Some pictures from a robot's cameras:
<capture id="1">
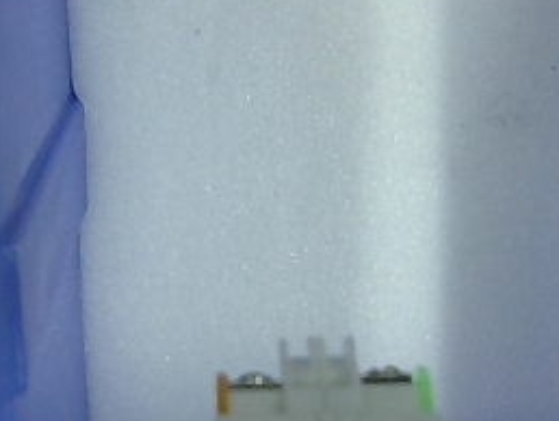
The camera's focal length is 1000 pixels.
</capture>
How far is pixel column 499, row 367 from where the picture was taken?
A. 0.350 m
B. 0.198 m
A
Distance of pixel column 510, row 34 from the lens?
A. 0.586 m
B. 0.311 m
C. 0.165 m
B
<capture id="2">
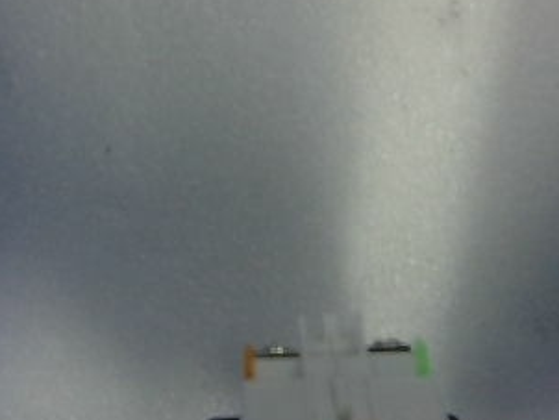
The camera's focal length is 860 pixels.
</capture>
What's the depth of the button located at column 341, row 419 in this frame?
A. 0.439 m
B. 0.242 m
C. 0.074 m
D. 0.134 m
D
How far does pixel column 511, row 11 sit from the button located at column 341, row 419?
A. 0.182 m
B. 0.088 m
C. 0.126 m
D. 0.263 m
B
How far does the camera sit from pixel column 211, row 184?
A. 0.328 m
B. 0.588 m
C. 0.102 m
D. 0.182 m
D
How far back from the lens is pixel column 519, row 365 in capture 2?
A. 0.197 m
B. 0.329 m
A
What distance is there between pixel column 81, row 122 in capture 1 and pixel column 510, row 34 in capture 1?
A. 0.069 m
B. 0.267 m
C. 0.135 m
C
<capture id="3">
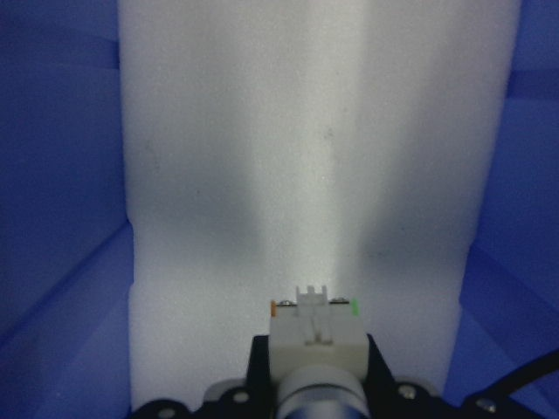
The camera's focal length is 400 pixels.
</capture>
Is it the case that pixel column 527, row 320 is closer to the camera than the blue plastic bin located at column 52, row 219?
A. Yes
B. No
B
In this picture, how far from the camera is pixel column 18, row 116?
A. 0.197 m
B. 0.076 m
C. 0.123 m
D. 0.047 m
C
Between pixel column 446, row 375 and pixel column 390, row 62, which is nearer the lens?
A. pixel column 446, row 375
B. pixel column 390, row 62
B
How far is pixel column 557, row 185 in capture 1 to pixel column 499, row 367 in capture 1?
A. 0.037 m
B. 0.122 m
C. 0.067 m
C
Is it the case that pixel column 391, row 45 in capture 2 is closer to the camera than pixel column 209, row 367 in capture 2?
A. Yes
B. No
A
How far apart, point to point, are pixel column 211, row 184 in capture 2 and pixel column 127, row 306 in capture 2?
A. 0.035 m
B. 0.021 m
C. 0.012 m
A
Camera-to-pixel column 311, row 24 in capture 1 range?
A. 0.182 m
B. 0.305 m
B
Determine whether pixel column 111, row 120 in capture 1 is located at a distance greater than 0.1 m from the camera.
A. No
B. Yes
B
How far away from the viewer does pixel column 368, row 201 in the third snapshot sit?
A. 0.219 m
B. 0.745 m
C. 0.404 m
A
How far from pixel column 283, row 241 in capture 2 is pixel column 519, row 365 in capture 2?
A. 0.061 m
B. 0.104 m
A
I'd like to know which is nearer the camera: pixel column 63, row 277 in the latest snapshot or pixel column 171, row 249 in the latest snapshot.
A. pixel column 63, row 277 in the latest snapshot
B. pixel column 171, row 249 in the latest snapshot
A
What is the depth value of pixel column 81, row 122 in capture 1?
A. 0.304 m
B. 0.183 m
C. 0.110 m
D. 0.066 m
A
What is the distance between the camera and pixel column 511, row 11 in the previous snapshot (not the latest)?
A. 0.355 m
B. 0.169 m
B
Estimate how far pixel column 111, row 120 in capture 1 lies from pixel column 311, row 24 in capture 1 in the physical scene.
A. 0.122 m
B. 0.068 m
B
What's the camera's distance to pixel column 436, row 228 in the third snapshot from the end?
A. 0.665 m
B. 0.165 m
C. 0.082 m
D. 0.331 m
D
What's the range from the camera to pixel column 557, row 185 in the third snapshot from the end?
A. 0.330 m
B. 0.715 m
A
